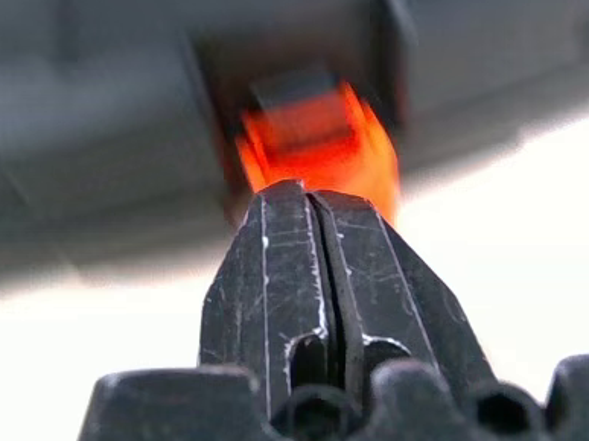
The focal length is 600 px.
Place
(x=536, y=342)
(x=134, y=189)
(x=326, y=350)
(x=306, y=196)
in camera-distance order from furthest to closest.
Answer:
(x=536, y=342) → (x=134, y=189) → (x=306, y=196) → (x=326, y=350)

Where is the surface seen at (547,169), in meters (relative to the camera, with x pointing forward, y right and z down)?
(0.159, 0.066, -0.013)

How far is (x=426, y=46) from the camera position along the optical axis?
114 millimetres

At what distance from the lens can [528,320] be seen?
5.54 inches

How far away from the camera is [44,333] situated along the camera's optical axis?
0.139m

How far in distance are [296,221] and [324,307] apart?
0.017m

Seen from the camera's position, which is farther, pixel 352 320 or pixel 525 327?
pixel 525 327

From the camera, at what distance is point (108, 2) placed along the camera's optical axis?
11.2cm

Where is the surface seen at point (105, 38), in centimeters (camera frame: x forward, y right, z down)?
(10.7, -3.5, -3.3)

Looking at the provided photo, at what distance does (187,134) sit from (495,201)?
85 millimetres

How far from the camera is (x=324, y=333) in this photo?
0.064m

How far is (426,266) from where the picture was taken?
7.5cm

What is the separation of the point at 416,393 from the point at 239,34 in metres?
0.079

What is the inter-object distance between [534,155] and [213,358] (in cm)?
12.5

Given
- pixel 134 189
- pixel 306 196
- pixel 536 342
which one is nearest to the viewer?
pixel 306 196

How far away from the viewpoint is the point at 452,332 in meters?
0.067

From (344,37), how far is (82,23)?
0.050 m

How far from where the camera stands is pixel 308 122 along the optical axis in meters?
0.121

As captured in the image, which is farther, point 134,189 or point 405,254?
point 134,189

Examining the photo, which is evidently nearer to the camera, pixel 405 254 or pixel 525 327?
pixel 405 254

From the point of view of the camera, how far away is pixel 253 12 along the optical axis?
0.110 m

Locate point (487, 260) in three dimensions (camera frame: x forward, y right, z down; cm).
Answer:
(14.9, 4.7, 1.0)
